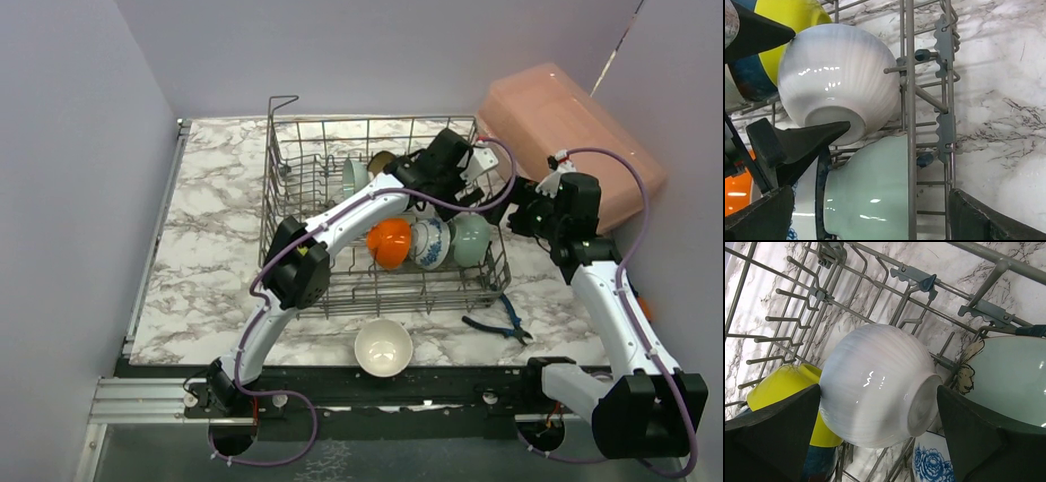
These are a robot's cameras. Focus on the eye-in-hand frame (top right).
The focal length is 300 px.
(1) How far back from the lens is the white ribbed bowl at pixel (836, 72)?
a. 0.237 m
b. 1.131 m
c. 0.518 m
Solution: a
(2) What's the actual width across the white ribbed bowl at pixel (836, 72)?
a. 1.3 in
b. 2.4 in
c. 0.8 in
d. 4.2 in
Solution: d
